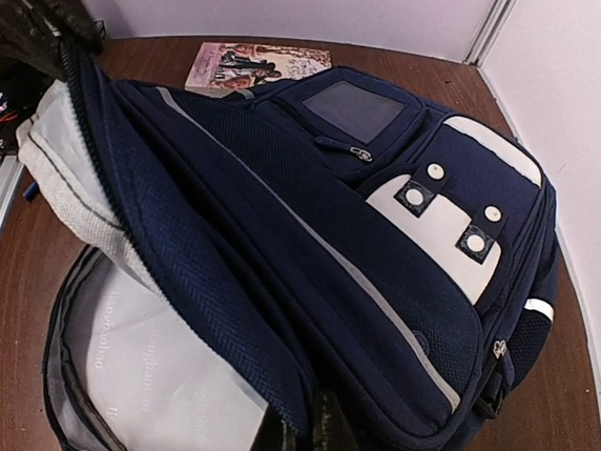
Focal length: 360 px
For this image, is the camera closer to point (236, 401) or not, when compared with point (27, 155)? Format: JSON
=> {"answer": false}
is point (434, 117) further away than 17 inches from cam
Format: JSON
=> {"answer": false}
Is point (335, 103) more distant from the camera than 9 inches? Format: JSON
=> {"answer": true}
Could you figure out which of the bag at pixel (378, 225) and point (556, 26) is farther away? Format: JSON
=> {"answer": "point (556, 26)"}
